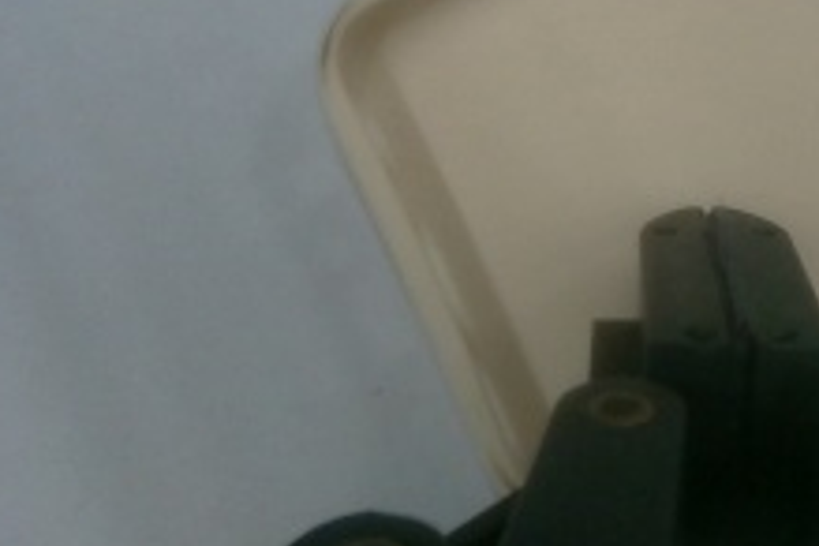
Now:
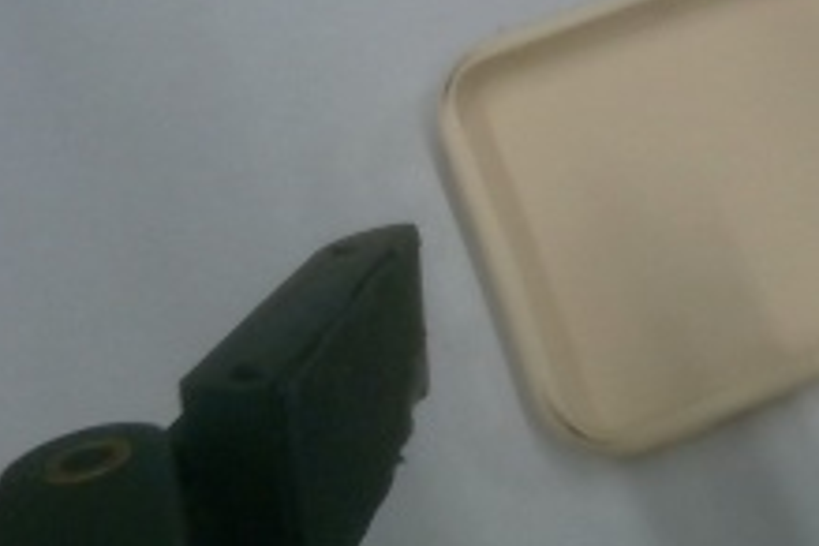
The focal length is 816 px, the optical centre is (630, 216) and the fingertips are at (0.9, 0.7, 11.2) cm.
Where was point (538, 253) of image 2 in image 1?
[482, 255]
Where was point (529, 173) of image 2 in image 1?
[457, 150]
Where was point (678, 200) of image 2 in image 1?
[662, 161]
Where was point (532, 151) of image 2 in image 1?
[458, 119]
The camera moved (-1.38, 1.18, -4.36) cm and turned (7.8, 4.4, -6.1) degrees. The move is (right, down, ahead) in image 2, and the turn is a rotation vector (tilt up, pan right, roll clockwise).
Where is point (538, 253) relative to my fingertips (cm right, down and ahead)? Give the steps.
Same point in image 1: (482, 255)
Lens distortion: small
Without the rotation = (482, 255) rotated by (-7.8, -4.4, 6.1) degrees = (404, 349)
Disparity in x = 404 - 538 = -134 px
Pixels from centre = 404 - 630 = -226 px
Depth = (focal length · move right - pixels from centre · move ahead) / disparity = (816 · (-1.38) - (-226) · (-4.36)) / (-134) = (-1126.08 - 985.36) / (-134) = -2111.44 / (-134) = 15.8 cm
Right of the camera = (x - centre x) · depth / focal length = (538 - 630) · 15.8 / 816 = -1.8 cm
Down from the camera = (y - centre y) · depth / focal length = (253 - 216) · 15.8 / 816 = 0.7 cm
From the fingertips = (right, down, depth) - fingertips = (-1.8, 0.7, 15.8) - (0.9, 0.7, 11.2) = (-2.7, 0.0, 4.6) cm
Would the fingertips close on that exact spot? no
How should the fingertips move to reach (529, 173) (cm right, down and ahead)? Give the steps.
Same point in image 1: (457, 150)
Lens distortion: small
Without the rotation = (457, 150) rotated by (-7.8, -4.4, 6.1) degrees = (393, 239)
Disparity in x = 393 - 529 = -136 px
Pixels from centre = 393 - 630 = -237 px
Depth = (focal length · move right - pixels from centre · move ahead) / disparity = (816 · (-1.38) - (-237) · (-4.36)) / (-136) = (-1126.08 - 1033.32) / (-136) = -2159.4 / (-136) = 15.9 cm
Right of the camera = (x - centre x) · depth / focal length = (529 - 630) · 15.9 / 816 = -2.0 cm
Down from the camera = (y - centre y) · depth / focal length = (173 - 216) · 15.9 / 816 = -0.8 cm
From the fingertips = (right, down, depth) - fingertips = (-2.0, -0.8, 15.9) - (0.9, 0.7, 11.2) = (-2.9, -1.5, 4.7) cm
Would the fingertips close on that exact spot? no
